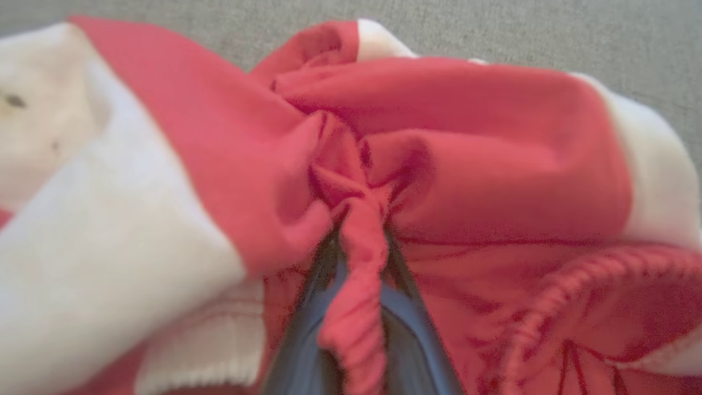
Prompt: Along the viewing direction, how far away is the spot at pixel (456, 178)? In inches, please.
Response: 3.4in

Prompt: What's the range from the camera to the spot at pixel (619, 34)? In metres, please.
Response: 0.137m

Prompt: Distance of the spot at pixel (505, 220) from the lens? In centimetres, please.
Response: 8.7cm

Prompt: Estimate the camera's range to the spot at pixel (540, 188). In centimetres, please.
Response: 8.2cm

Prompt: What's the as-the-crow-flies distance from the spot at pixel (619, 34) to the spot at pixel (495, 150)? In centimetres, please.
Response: 9.5cm

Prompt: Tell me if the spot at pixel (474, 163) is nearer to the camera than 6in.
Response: yes

